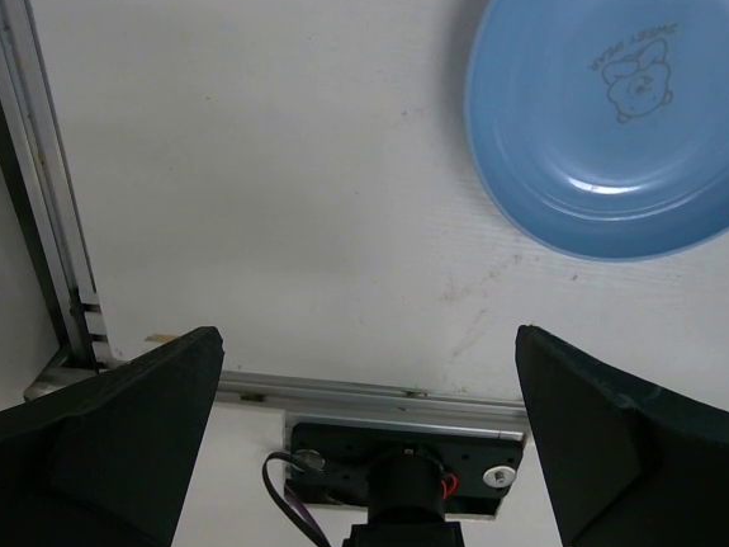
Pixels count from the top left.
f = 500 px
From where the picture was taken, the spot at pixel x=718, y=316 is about 34.2 centimetres away.
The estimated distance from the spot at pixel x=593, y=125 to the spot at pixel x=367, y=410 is 26.8 centimetres.
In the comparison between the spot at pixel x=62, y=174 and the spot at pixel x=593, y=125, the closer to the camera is the spot at pixel x=593, y=125.
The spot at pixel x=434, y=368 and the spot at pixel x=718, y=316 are 20.7 centimetres apart.
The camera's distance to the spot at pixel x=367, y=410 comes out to 40.5 centimetres.
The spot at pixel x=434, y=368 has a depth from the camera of 37.9 centimetres.
